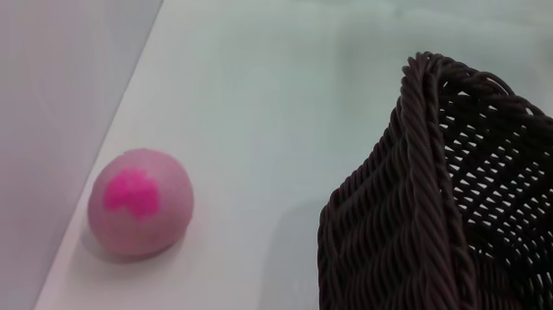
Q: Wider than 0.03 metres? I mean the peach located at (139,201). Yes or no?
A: yes
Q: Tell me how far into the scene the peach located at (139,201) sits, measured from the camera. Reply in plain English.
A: Measured from the camera, the peach located at (139,201) is 0.353 metres away.
